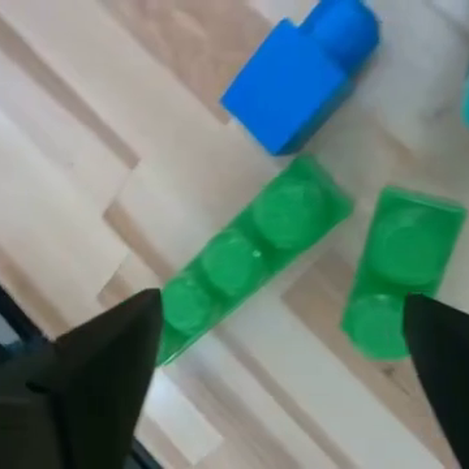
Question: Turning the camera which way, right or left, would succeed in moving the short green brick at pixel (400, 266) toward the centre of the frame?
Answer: Right.

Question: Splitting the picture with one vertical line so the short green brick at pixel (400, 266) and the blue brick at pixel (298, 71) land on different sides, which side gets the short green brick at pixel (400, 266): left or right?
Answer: Right.

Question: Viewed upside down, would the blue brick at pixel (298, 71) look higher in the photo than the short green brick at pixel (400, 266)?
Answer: No.

